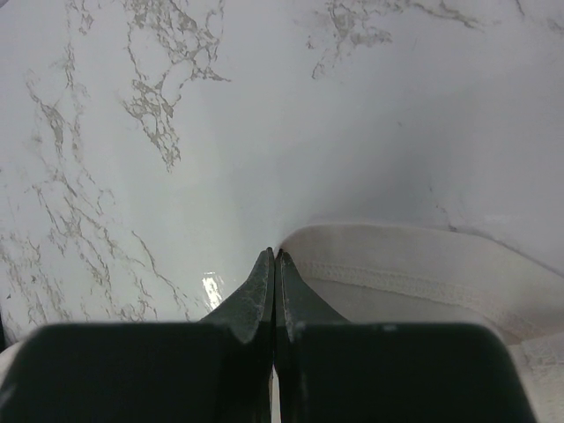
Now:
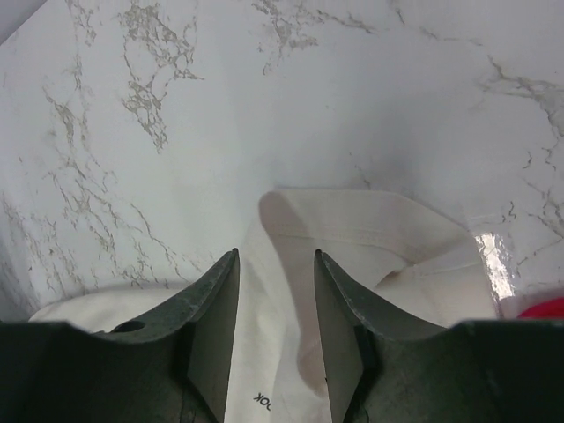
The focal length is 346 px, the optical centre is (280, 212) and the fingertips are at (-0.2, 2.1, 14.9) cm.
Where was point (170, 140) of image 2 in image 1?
[183, 156]
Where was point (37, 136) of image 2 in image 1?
[19, 141]
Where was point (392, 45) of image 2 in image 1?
[502, 44]
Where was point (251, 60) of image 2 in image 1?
[296, 59]
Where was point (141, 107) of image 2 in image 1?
[148, 112]
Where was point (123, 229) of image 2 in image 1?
[121, 261]
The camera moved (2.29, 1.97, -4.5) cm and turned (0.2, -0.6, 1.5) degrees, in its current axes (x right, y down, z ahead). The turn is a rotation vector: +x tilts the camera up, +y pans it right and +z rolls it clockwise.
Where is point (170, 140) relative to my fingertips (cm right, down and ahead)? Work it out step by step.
Same point in image 1: (183, 156)
Lens distortion: small
Corrected for the turn = (183, 156) rotated by (-0.2, 0.6, -1.5) degrees = (186, 160)
Disparity in y = 160 - 140 = 20 px
Pixels from centre = 160 - 212 = -52 px
Depth = (focal length · move down - pixels from centre · move ahead) / disparity = (346 · 1.97 - (-52) · (-4.5)) / 20 = (681.62 - 234) / 20 = 447.62 / 20 = 22.4 cm
Right of the camera = (x - centre x) · depth / focal length = (170 - 280) · 22.4 / 346 = -7.1 cm
Down from the camera = (y - centre y) · depth / focal length = (140 - 212) · 22.4 / 346 = -4.7 cm
From the fingertips = (right, down, depth) - fingertips = (-7.1, -4.7, 22.4) - (-0.2, 2.1, 14.9) = (-6.9, -6.8, 7.5) cm
Would the fingertips close on that exact spot? no
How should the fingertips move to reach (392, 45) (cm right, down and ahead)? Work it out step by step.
Same point in image 1: (502, 44)
Lens distortion: small
Corrected for the turn = (502, 44) rotated by (-0.2, 0.6, -1.5) degrees = (502, 39)
Disparity in x = 502 - 392 = 110 px
Pixels from centre = 502 - 280 = 222 px
Depth = (focal length · move right - pixels from centre · move ahead) / disparity = (346 · 2.29 - 222 · (-4.5)) / 110 = (792.34 - (-999)) / 110 = 1791.34 / 110 = 16.3 cm
Right of the camera ≈ 5.4 cm
Down from the camera ≈ -8.0 cm
From the fingertips = (right, down, depth) - fingertips = (5.4, -8.0, 16.3) - (-0.2, 2.1, 14.9) = (5.6, -10.1, 1.4) cm
Would the fingertips close on that exact spot? no
